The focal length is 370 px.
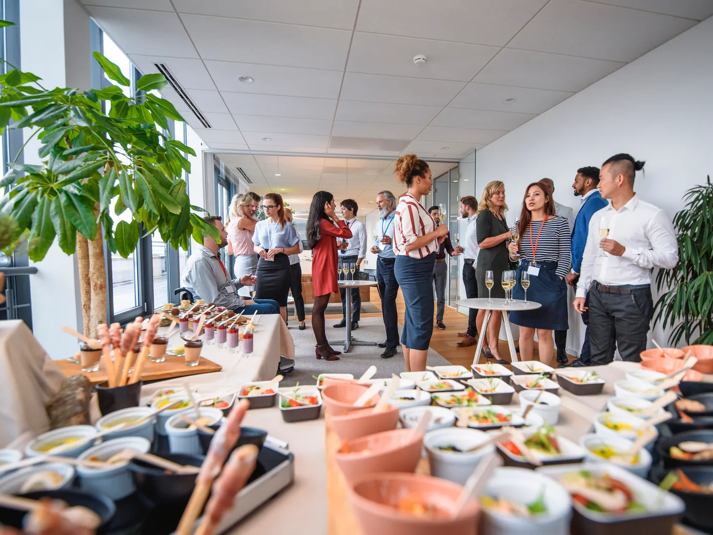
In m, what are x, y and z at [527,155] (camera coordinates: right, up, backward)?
(2.13, 1.39, -4.56)

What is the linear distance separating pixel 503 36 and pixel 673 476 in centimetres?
302

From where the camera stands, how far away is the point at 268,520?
62cm

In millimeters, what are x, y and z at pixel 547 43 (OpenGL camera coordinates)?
(1449, 1696, -2769)

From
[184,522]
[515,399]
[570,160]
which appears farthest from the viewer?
[570,160]

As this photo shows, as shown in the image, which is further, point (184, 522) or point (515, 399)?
point (515, 399)

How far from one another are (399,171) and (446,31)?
42.7 inches

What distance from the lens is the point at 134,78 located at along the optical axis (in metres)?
3.73

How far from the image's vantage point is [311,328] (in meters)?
5.17

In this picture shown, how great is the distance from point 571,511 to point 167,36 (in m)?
3.52

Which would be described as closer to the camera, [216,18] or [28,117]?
[28,117]

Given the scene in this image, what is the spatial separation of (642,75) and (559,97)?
2.78 ft

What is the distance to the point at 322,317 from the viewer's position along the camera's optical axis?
3779mm

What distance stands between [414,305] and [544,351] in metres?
1.21

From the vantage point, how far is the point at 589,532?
18.4 inches

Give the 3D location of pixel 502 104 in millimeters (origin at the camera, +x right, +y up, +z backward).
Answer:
(1586, 1754, -3971)

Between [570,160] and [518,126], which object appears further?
[518,126]

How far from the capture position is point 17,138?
88.2 inches

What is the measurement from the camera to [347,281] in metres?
4.07

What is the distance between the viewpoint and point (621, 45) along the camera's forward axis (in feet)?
9.15

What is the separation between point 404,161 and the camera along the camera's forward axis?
2.53 metres

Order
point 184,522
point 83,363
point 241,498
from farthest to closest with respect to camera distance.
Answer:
point 83,363 > point 241,498 > point 184,522

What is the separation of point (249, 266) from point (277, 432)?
10.8 ft
